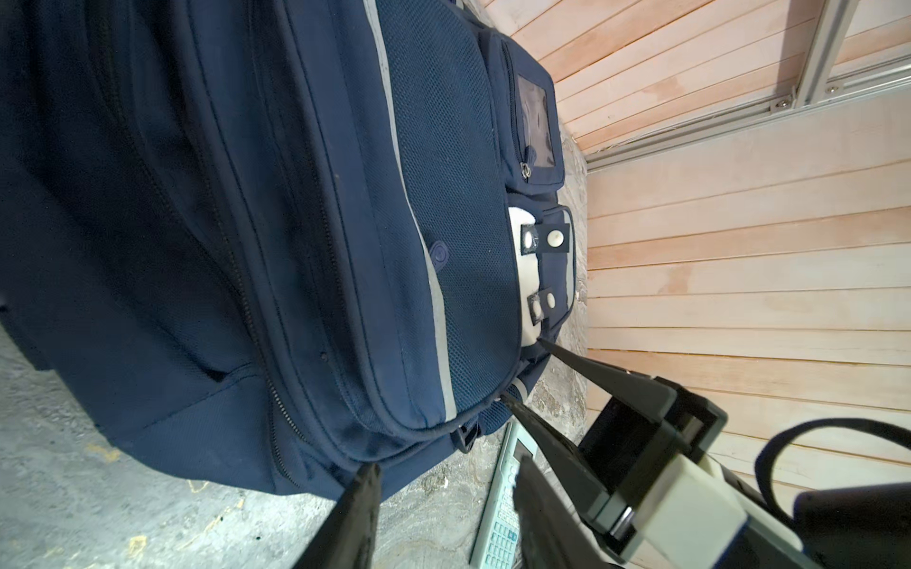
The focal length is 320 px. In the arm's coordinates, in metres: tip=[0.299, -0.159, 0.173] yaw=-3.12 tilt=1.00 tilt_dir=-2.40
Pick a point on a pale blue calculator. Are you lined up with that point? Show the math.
Pale blue calculator: pixel (497, 517)
Going straight down, the gripper lands at: (324, 433)
Error right in the image ≈ 0.282 m
Error up in the image ≈ -0.168 m
Image right, in the arm's axes = (cos(yaw), sin(yaw)) = (cos(-3.12), sin(-3.12)) = (-1.000, -0.022)
Image up, in the arm's axes = (-sin(yaw), cos(yaw)) = (0.022, -1.000)
Move = error right · image right + error up · image up = 0.282 · (-1.000, -0.022) + (-0.168) · (0.022, -1.000) = (-0.286, 0.162) m
New position = tip + move = (0.299, -0.159) + (-0.286, 0.162) = (0.013, 0.003) m
Length of the move = √((-0.286)² + 0.162²) = 0.329 m
Lined up (within 0.02 m)? 0.329 ≥ 0.02, so no
